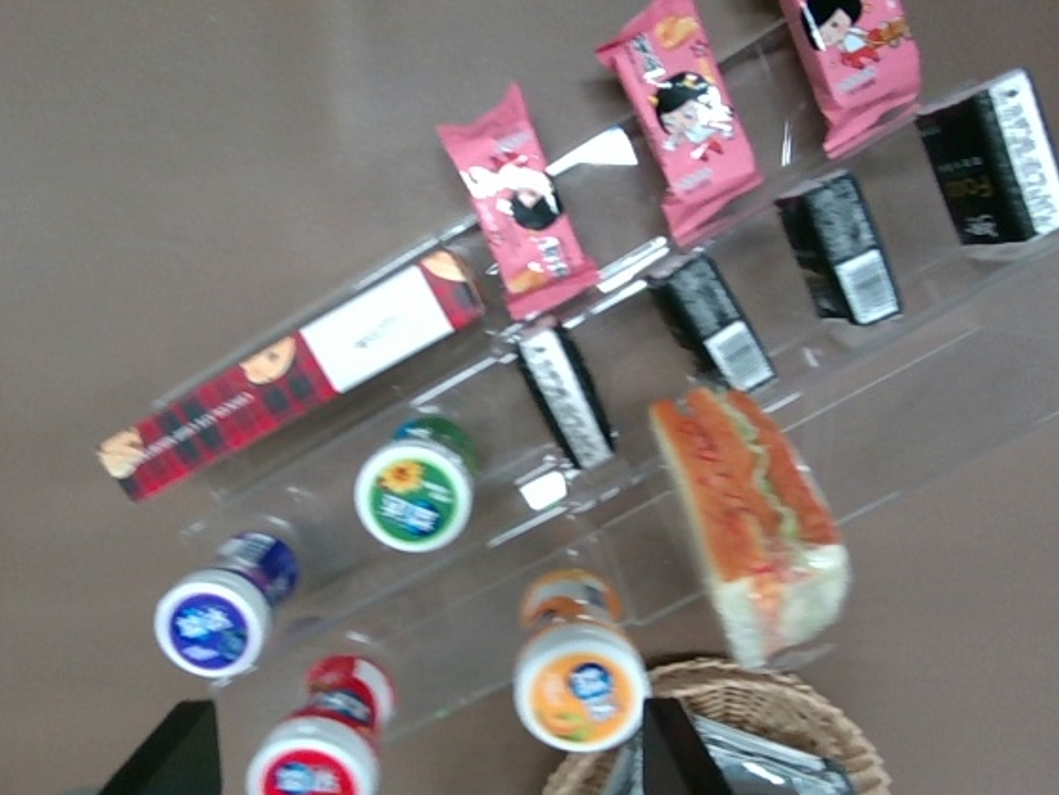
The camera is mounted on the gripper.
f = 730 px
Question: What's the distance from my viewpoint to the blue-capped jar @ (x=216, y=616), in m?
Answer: 0.374

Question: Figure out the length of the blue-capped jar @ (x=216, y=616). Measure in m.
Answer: 0.089

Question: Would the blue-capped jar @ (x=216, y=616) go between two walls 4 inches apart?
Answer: Yes

